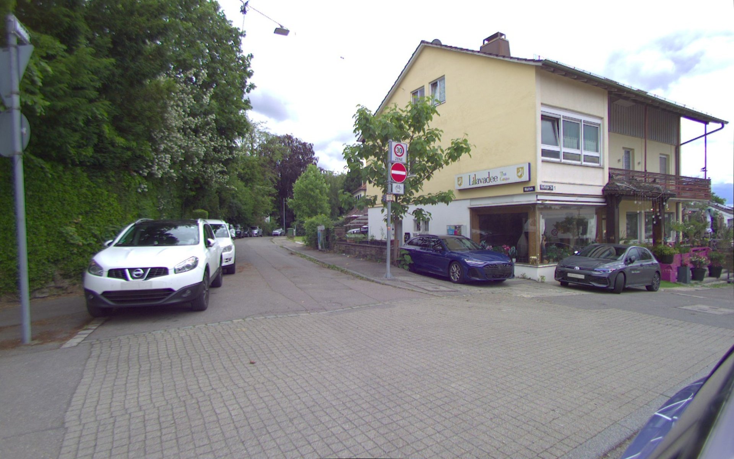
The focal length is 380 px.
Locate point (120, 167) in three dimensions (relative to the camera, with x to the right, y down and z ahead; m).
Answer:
(-6.06, -1.39, 9.53)

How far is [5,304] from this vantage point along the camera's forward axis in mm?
6909

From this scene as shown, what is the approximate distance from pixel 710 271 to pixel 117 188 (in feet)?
80.6

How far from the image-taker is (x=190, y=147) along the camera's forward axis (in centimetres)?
1267

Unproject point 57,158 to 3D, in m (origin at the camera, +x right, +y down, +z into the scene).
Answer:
(-6.37, -1.34, 7.94)

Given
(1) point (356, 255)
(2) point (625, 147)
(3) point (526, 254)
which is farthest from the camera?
(2) point (625, 147)

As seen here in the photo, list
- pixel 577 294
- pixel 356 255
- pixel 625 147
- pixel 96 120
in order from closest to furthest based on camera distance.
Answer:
pixel 96 120
pixel 577 294
pixel 356 255
pixel 625 147

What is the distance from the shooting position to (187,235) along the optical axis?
817 centimetres

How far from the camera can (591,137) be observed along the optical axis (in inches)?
589

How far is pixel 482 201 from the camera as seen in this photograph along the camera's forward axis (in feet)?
49.4

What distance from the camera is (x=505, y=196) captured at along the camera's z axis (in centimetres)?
1409

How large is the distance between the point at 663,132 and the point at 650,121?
152 cm

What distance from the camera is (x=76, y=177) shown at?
321 inches

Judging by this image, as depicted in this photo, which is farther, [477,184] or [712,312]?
[477,184]

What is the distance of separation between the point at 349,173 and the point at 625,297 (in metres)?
9.32

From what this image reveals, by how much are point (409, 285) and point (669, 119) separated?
2029cm

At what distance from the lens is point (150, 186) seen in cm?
1133

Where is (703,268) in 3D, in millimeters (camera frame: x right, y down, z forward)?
(15244, 1867, 16941)

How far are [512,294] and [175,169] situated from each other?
11020 mm

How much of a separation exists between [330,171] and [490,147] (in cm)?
5004

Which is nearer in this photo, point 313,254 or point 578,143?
point 578,143

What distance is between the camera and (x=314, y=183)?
45.0m

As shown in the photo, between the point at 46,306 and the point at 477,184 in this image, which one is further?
the point at 477,184
